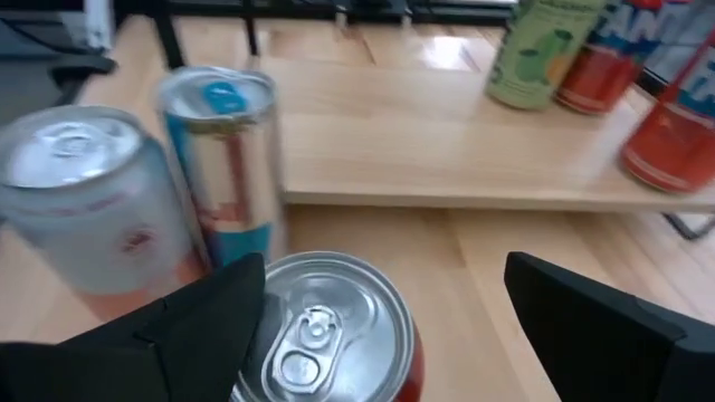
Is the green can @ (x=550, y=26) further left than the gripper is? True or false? False.
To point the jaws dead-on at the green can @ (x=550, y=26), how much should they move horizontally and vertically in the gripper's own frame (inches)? Right: 5.8 inches / up: 3.5 inches.
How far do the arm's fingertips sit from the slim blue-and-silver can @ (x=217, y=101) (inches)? 4.2 inches.
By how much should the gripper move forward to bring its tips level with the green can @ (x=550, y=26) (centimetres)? 22.7 centimetres.
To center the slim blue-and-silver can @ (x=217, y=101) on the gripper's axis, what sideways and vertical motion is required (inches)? Left: 2.8 inches / up: 1.7 inches.
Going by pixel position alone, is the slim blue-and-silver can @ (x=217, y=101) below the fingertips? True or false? False.
